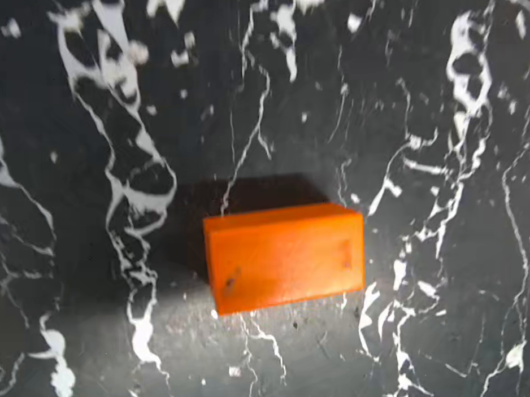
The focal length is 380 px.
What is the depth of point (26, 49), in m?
0.13
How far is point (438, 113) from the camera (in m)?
0.18
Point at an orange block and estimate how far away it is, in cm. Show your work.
Location: (282, 256)
Edges: (208, 267), (363, 247)
Span in the image = √((363 − 208)² + (267 − 247)²) = 156 px
Actual span ≈ 5.8 cm
Distance = focal length × actual span / span in the image = 380 × 5.8 / 156 = 14.1 cm
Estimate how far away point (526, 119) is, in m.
0.19
